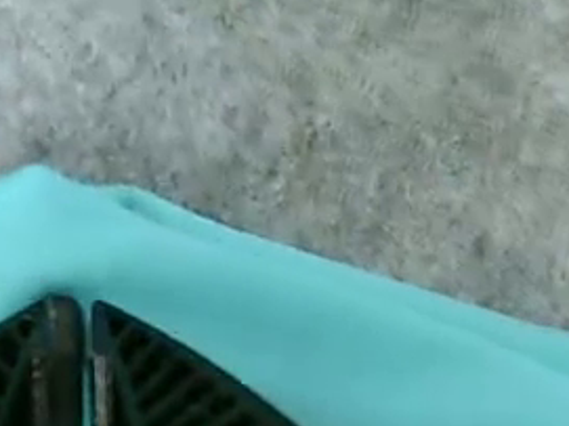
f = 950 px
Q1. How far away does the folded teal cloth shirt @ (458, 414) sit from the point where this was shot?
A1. 15.7 cm.

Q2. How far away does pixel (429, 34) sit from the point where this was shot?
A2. 15.9 cm.

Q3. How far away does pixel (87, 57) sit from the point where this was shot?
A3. 13.7 cm.

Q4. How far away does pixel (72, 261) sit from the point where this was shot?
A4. 13.3 cm.

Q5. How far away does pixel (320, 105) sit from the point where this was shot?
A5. 15.2 cm.

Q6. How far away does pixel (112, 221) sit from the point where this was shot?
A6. 13.6 cm.

